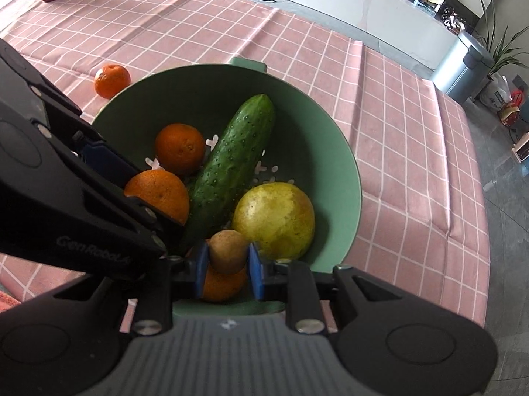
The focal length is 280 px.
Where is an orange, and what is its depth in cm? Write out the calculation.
Location: (160, 188)
Edges: (133, 176), (189, 205)
Size in pixels = sqrt((189 - 133)^2 + (205 - 176)^2) = 63 px
Actual size ≈ 4.1 cm
Depth = focal length * actual size / size in pixels = 280 * 4.1 / 63 = 18.2 cm
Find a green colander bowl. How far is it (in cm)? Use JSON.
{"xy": [308, 150], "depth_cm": 22.5}
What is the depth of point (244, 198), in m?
0.195
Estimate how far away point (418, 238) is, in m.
0.245
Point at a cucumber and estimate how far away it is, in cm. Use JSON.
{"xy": [224, 179], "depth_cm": 20.3}
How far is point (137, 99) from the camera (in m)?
0.203
